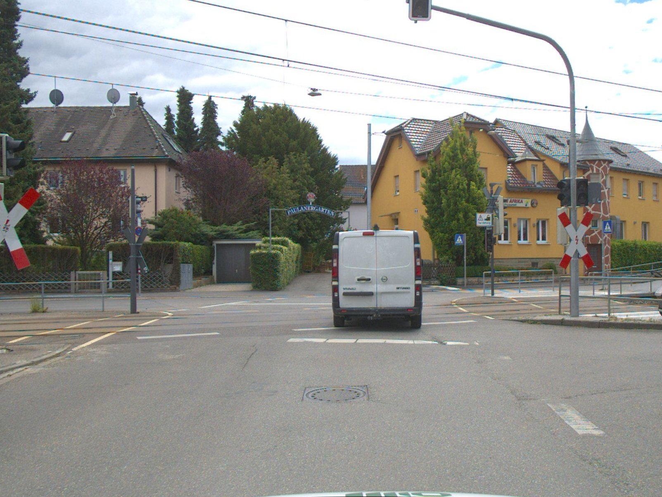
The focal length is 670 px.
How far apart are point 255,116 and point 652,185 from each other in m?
34.1

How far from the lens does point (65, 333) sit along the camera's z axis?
43.2 ft

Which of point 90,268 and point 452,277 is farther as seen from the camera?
point 452,277

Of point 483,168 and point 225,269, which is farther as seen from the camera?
point 483,168

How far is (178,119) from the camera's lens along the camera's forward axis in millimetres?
70251

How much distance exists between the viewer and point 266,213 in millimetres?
45937

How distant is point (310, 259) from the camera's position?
175 ft

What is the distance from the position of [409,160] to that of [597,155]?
13.9 m

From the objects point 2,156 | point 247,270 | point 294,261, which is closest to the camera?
point 2,156

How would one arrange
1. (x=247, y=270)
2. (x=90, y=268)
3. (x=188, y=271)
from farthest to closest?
(x=247, y=270) > (x=90, y=268) > (x=188, y=271)

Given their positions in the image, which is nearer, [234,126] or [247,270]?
[247,270]

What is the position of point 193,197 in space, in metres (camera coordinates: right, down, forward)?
(-10.08, -3.52, 49.42)

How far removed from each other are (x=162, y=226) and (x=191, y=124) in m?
32.6

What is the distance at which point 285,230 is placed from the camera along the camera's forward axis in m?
47.1

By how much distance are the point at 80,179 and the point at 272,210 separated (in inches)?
550

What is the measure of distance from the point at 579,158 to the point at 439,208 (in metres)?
13.3

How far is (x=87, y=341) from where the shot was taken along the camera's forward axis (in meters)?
11.7

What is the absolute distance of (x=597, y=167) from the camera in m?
46.3

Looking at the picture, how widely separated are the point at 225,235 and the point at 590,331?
28.5m

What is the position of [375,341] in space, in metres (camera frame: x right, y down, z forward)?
(0.77, 1.54, 11.64)

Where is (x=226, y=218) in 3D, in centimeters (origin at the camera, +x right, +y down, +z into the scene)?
(-654, -180, 4221)

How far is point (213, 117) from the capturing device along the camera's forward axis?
227 ft

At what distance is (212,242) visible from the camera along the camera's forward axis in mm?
39248
